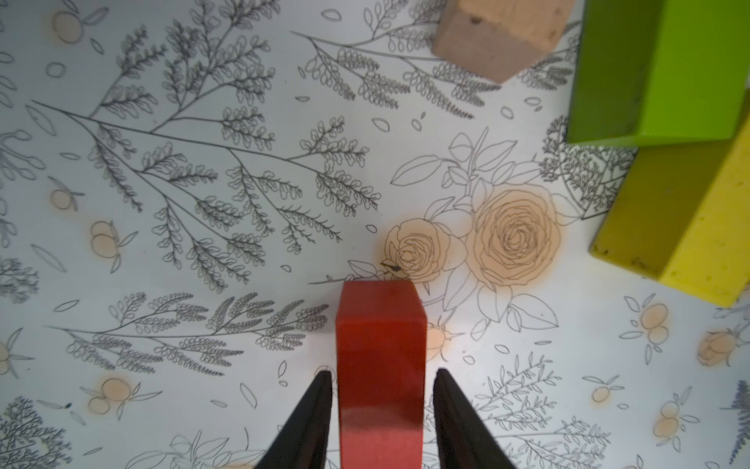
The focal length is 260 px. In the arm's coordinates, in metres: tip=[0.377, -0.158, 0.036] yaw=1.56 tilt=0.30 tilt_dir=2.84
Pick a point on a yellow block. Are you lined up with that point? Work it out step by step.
Yellow block: at (689, 227)
Spot straight below the gripper: (379, 381)
Offset right in the image ~ 0.097 m
Offset up in the image ~ 0.053 m
Image right, in the arm's axes = (cos(yaw), sin(yaw)) = (cos(1.56), sin(1.56)) = (0.011, 1.000)
Image up, in the arm's axes = (-sin(yaw), cos(yaw)) = (-1.000, 0.011)
Move = offset right * image right + offset up * image up = 0.097 * (0.011, 1.000) + 0.053 * (-1.000, 0.011) = (-0.052, 0.098) m
New position = tip + move = (0.377, -0.158) + (-0.052, 0.098) = (0.325, -0.060) m
Distance to move = sqrt((-0.052)**2 + 0.098**2) = 0.111 m
Lined up (within 0.02 m)? 0.111 >= 0.02, so no
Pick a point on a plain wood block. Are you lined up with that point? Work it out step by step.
Plain wood block: at (494, 32)
Spot straight below the gripper: (379, 381)
Offset right in the image ~ 0.031 m
Offset up in the image ~ 0.103 m
Image right, in the arm's axes = (cos(yaw), sin(yaw)) = (cos(1.56), sin(1.56)) = (0.011, 1.000)
Image up, in the arm's axes = (-sin(yaw), cos(yaw)) = (-1.000, 0.011)
Move = offset right * image right + offset up * image up = 0.031 * (0.011, 1.000) + 0.103 * (-1.000, 0.011) = (-0.103, 0.032) m
New position = tip + move = (0.377, -0.158) + (-0.103, 0.032) = (0.274, -0.126) m
Distance to move = sqrt((-0.103)**2 + 0.032**2) = 0.108 m
Lined up (within 0.02 m)? 0.108 >= 0.02, so no
